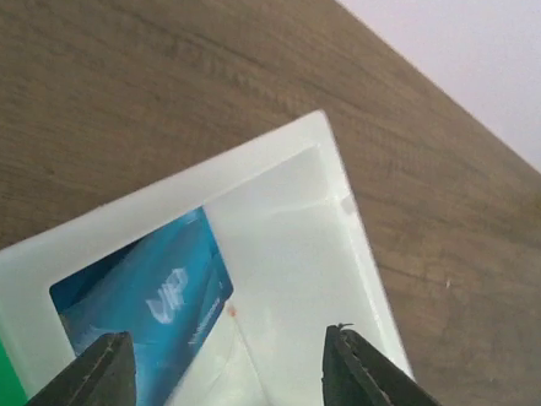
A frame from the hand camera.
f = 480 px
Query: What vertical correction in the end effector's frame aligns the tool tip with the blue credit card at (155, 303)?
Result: 0.041 meters down.
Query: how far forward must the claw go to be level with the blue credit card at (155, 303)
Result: 0.068 meters forward.
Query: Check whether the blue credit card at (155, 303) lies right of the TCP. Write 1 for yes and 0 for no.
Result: 0
